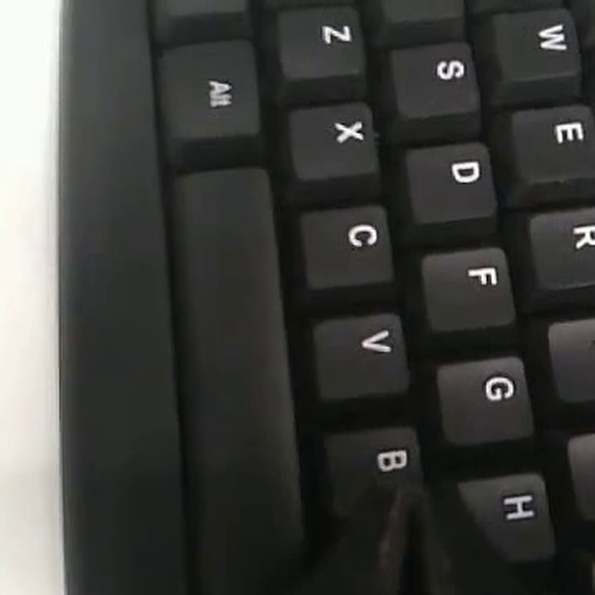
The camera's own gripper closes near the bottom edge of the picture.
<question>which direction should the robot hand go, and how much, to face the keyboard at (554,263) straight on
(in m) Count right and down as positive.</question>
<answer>[+0.024, -0.042]</answer>
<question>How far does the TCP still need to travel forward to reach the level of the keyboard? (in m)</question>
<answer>0.030</answer>
